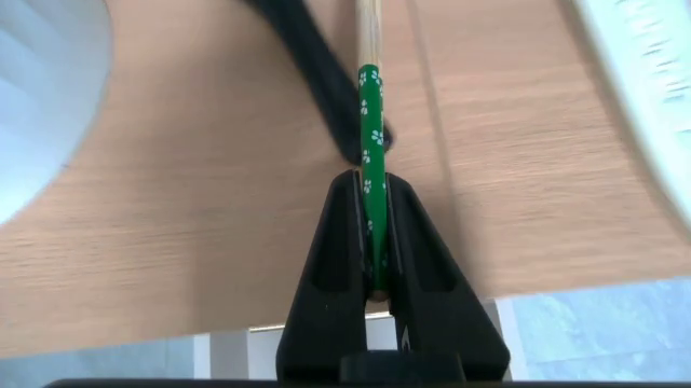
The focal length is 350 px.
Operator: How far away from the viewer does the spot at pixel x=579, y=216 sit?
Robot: around 5.7 inches
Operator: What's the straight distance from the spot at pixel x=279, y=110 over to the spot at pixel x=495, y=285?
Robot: around 4.8 inches
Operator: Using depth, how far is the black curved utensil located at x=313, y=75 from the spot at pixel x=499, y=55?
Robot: around 3.6 inches
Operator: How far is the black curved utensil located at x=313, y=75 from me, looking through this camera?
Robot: around 6.4 inches
